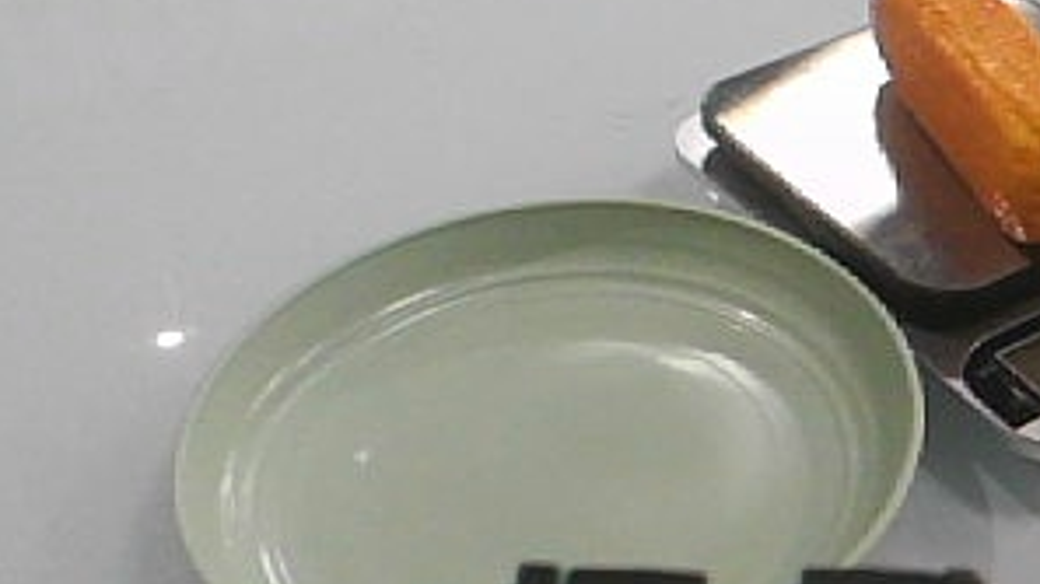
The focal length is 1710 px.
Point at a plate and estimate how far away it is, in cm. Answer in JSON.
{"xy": [663, 386], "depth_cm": 49.8}
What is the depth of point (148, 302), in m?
0.554
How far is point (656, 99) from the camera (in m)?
0.640
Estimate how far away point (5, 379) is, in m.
0.526
